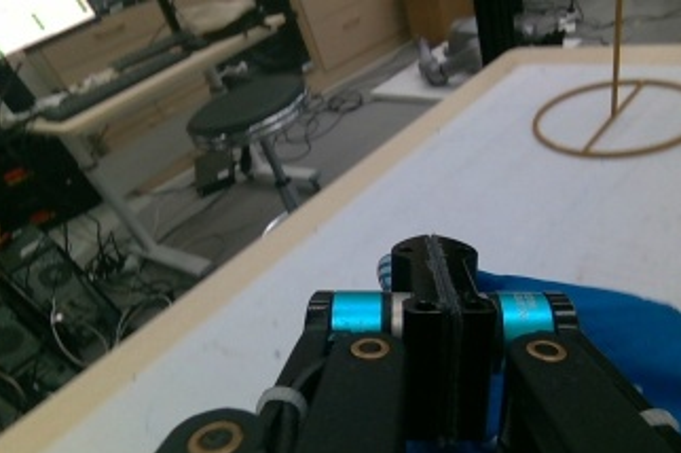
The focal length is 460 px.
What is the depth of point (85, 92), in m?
1.318
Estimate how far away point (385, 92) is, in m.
2.430
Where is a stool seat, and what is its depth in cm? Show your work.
Position in the image: (244, 115)
Edge pixels: (193, 138), (303, 84)
Apparent span = √((303 - 193)² + (138 - 84)²) = 123 px
True span ≈ 29.2 cm
Distance = focal length · true span / apparent span = 460 · 29.2 / 123 = 109.2 cm
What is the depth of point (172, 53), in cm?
143.8
